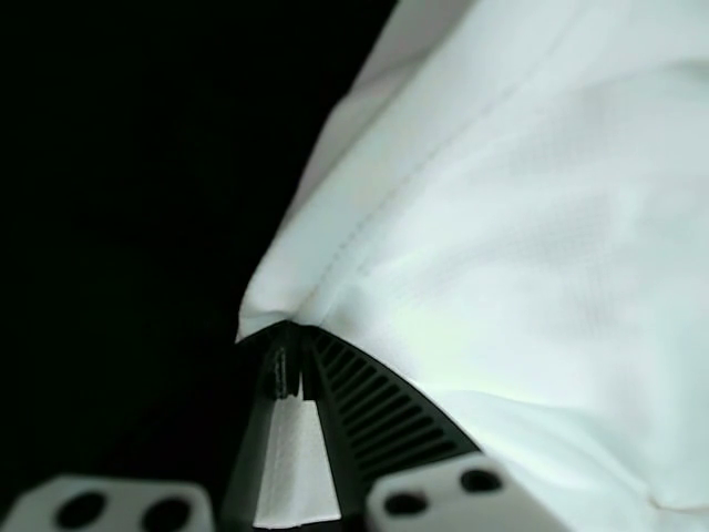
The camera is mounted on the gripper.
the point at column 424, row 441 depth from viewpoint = 4 inches
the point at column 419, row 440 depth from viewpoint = 4 inches
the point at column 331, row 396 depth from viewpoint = 4 inches
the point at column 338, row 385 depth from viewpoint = 4 inches
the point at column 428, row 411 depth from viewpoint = 4 inches
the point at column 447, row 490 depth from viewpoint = 3 inches
